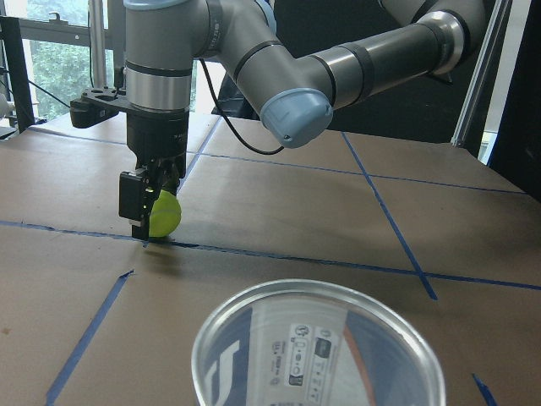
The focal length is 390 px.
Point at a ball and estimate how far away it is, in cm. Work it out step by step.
Position in the image: (166, 213)
Edges: (158, 237), (172, 194)
Apparent size = √((172 − 158)² + (237 − 194)²) = 45 px
Physical size ≈ 6.3 cm
Distance = focal length × physical size / apparent size = 390 × 6.3 / 45 = 54.6 cm
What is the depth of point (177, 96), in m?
0.44
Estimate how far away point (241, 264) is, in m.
0.54
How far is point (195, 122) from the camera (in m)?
1.17
